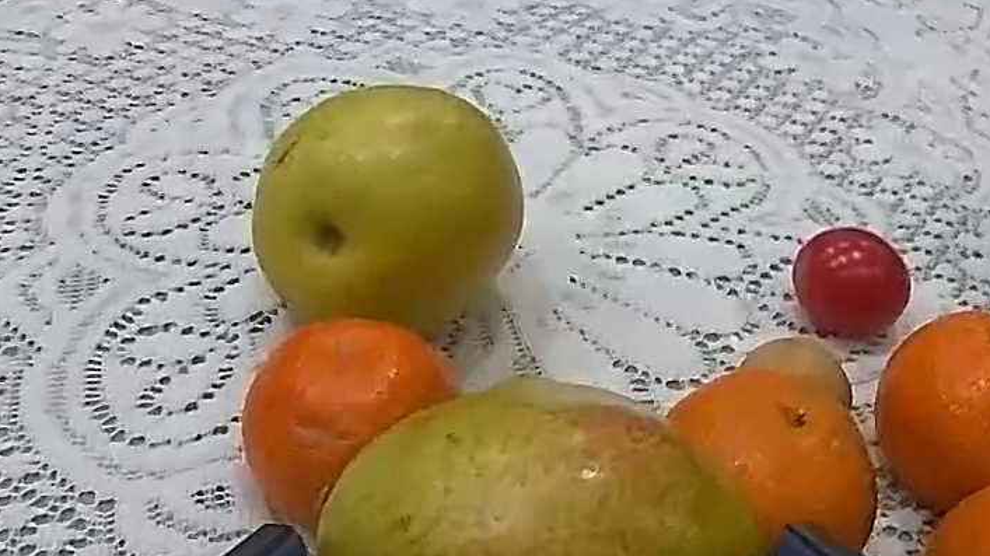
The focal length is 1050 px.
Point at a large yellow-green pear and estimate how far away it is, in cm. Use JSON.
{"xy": [389, 202], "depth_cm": 21.7}
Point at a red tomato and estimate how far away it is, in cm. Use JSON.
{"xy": [849, 278], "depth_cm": 26.1}
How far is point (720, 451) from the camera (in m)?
0.19
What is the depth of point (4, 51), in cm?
36.2
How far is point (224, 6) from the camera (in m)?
0.41
